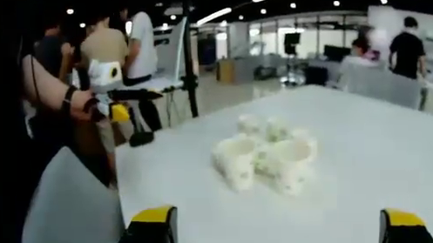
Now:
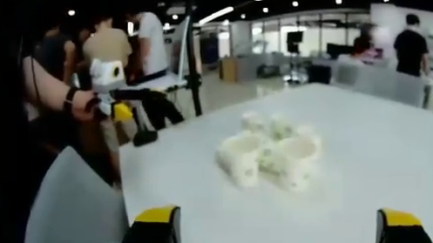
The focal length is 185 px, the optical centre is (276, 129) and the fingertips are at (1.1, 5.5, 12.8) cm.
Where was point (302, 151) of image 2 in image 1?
[297, 154]
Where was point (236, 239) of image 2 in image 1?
[231, 241]
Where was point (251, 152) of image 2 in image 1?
[246, 155]
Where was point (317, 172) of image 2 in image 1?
[312, 174]
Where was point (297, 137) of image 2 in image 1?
[292, 139]
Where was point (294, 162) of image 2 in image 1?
[289, 165]
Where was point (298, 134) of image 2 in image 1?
[293, 137]
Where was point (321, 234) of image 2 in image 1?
[315, 237]
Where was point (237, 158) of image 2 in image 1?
[232, 160]
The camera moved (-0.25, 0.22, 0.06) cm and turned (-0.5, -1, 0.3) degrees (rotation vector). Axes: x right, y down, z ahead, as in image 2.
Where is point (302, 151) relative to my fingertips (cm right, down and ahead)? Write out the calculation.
Match in image 1: (297, 154)
Lens distortion: small
Corrected for the turn = (297, 154) rotated by (0.5, 1, -0.3) degrees = (300, 152)
Parallax in x = 300 − 302 = -2 px, too small to triangulate
Depth ≈ 33.4 cm
Right of the camera ≈ 4.8 cm
Down from the camera ≈ 4.1 cm
From the fingertips = (right, down, depth) − fingertips = (4.8, 4.1, 33.4) − (1.1, 5.5, 12.8) = (3.7, -1.4, 20.6) cm
Between the fingers? no
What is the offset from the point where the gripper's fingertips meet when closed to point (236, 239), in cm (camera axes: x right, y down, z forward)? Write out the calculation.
Match in image 1: (231, 241)
Lens distortion: too large to triangulate
Depth ≈ 23.3 cm
Right of the camera ≈ -5.9 cm
Down from the camera ≈ 16.2 cm
From the fingertips = (right, down, depth) − fingertips = (-5.9, 16.2, 23.3) − (1.1, 5.5, 12.8) = (-7.0, 10.7, 10.5) cm
Between the fingers? no
